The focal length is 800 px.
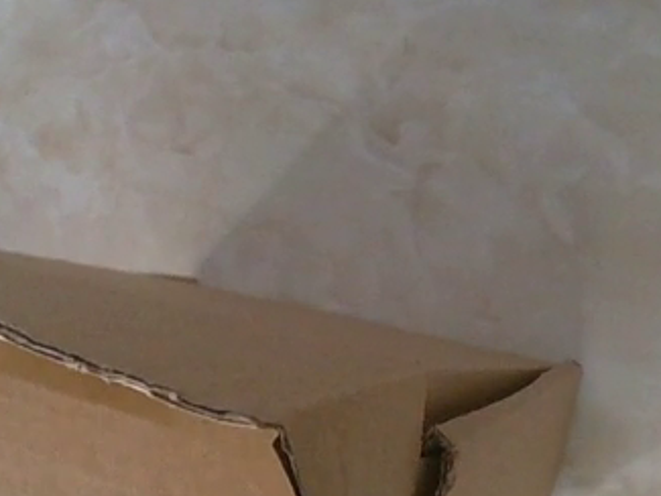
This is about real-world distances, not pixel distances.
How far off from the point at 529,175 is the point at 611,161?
0.085 ft

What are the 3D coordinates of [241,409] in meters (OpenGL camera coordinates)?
(-0.009, -0.016, -0.081)

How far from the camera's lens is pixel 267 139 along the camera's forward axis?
1.012 ft

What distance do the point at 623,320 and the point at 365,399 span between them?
18.0 cm

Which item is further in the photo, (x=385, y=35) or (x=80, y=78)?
(x=80, y=78)

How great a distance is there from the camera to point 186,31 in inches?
12.88

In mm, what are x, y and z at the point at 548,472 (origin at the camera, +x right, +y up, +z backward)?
(64, -66, -231)

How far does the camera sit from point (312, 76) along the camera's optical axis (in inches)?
11.91

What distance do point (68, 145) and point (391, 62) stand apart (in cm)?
14.9

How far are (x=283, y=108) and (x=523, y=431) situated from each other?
0.169 meters

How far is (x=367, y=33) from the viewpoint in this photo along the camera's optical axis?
0.295 metres

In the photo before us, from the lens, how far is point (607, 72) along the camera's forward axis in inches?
10.21

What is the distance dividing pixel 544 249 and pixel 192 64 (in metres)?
0.158

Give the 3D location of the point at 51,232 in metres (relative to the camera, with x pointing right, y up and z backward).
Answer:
(-0.121, 0.006, -0.349)

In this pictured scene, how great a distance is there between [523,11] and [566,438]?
0.142 meters

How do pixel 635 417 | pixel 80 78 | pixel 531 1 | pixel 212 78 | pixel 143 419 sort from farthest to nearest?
1. pixel 80 78
2. pixel 212 78
3. pixel 531 1
4. pixel 635 417
5. pixel 143 419

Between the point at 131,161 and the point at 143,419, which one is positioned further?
the point at 131,161

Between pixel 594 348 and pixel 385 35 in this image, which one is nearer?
pixel 594 348

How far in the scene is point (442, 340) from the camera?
10.58 inches

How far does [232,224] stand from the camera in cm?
31.2

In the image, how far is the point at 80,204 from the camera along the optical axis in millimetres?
344

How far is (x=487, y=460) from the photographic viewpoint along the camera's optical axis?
0.148 m

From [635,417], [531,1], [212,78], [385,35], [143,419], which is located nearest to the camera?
[143,419]
